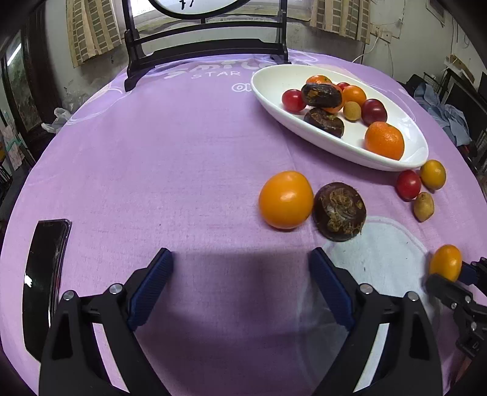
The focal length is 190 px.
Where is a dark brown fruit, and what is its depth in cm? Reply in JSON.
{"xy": [338, 211], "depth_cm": 11.1}
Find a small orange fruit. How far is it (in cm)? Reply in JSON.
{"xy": [286, 199], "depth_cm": 10.7}
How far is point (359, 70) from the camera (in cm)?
34.8
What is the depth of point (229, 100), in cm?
22.3
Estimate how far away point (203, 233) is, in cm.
12.5
